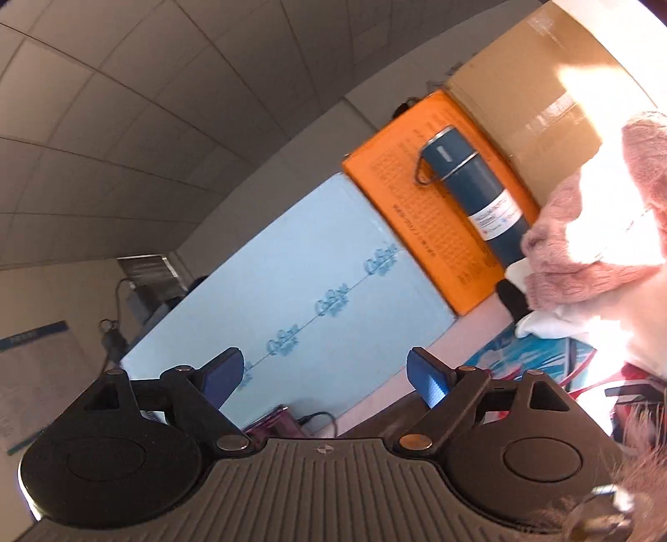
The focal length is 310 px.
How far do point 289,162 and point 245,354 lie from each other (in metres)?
3.835

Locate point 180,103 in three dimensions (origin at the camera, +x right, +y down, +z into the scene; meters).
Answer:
(-1.086, -1.330, 1.939)

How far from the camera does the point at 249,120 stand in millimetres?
2842

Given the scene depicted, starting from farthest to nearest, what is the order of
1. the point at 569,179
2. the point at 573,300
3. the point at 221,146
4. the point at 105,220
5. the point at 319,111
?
the point at 319,111 > the point at 221,146 > the point at 105,220 > the point at 569,179 > the point at 573,300

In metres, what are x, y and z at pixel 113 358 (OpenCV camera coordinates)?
(-0.443, 0.172, 0.536)

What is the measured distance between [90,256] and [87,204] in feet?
2.870

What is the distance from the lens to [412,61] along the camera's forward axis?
3.372m

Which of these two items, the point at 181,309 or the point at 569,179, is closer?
the point at 569,179

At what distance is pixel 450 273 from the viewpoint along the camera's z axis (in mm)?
409

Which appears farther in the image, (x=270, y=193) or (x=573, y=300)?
(x=270, y=193)

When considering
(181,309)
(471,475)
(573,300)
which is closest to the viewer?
(471,475)

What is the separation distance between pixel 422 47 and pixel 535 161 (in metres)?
4.391

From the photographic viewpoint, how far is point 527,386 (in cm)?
7.0

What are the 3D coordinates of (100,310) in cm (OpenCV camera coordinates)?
(-213.8, 32.3, 244.0)

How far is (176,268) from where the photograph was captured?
4.088 metres

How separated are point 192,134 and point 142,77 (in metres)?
0.954

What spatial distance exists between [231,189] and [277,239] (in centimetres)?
388.2

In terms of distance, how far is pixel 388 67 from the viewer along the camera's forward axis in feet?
11.316

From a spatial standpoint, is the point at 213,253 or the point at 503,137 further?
the point at 213,253

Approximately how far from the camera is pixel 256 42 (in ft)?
6.081

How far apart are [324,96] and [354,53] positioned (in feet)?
2.296

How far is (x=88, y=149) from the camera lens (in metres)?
1.572

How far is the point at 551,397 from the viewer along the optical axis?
6.4 cm
